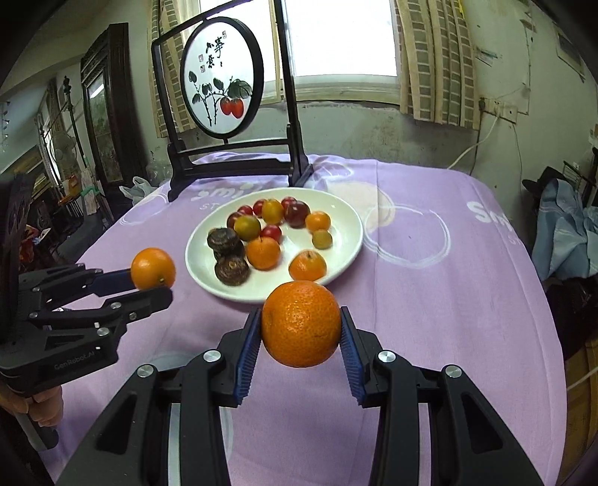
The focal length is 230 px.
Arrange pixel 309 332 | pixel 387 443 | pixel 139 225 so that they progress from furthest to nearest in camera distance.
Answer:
pixel 139 225 → pixel 309 332 → pixel 387 443

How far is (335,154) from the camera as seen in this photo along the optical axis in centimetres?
103.0

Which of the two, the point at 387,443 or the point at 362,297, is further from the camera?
the point at 362,297

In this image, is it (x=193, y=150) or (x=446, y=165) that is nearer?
(x=193, y=150)

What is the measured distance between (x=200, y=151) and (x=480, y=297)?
24.74 inches

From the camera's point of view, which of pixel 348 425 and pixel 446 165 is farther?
pixel 446 165

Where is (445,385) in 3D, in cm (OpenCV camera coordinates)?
(4.9, 4.4, 5.6)

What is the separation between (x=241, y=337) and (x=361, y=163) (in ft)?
1.717

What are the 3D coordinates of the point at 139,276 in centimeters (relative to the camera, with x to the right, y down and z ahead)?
(-11.6, 1.6, 13.6)

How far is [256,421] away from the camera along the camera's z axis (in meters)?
0.164

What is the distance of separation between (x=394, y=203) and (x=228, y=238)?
0.284 m

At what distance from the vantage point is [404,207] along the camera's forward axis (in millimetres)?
367

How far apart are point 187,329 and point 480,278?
38.1 centimetres

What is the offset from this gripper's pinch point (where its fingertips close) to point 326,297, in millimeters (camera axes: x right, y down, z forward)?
(12, -16, -21)

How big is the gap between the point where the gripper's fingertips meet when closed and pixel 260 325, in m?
0.028

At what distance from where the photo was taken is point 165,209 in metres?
0.484

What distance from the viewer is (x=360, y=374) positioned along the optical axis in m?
0.071

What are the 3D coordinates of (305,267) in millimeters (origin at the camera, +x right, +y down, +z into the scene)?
(6, 15, 253)

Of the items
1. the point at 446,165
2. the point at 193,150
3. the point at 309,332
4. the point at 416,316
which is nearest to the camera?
the point at 309,332

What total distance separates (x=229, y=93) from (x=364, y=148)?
768 millimetres

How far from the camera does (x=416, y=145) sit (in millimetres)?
865

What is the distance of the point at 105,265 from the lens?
0.351 m

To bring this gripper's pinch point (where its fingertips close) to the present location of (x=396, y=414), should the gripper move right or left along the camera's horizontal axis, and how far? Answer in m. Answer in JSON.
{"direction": "right", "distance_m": 0.025}

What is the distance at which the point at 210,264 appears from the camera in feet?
1.020

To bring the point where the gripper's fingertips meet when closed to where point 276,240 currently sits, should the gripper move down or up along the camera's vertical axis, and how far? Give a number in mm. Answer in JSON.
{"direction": "up", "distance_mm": 57}

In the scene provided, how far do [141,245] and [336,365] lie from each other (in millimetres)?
420

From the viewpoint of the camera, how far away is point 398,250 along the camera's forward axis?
0.969 ft
